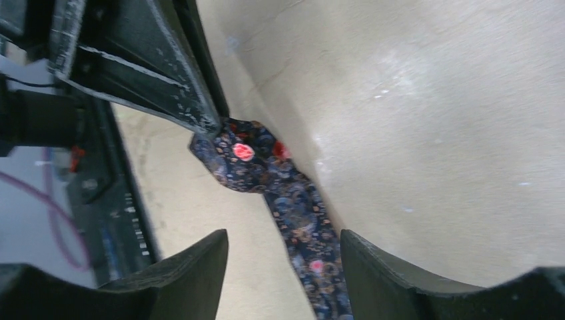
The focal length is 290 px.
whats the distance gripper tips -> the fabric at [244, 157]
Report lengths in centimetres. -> about 6.1 cm
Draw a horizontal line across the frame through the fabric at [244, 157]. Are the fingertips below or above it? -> below
